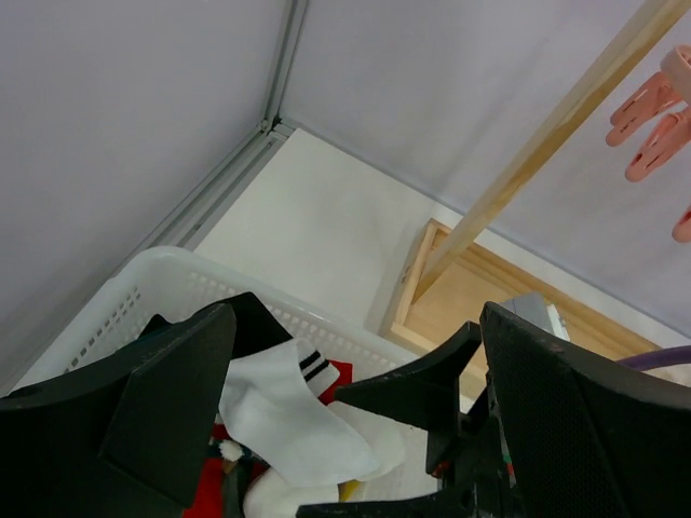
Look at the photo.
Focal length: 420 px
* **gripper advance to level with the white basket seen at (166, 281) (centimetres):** 17.8
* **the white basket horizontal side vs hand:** left
